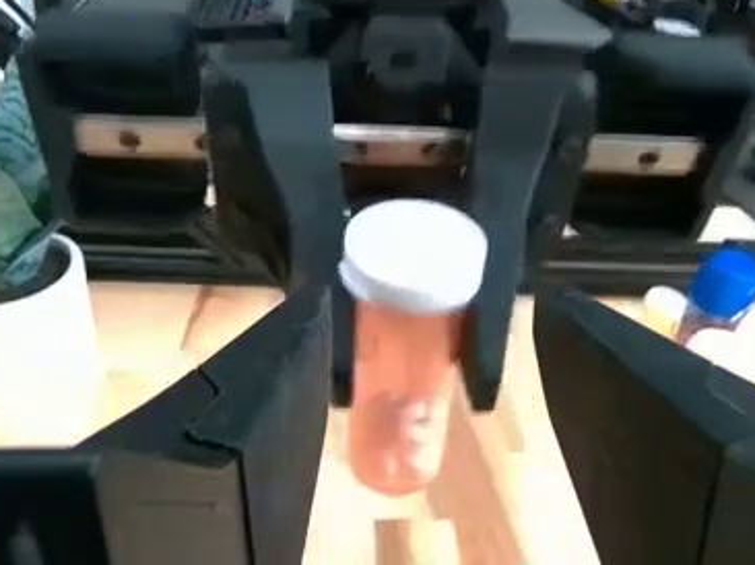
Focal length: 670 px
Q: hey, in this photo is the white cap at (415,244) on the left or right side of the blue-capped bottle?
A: left
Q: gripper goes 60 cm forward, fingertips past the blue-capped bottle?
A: yes
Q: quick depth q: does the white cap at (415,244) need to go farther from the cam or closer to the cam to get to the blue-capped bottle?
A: farther
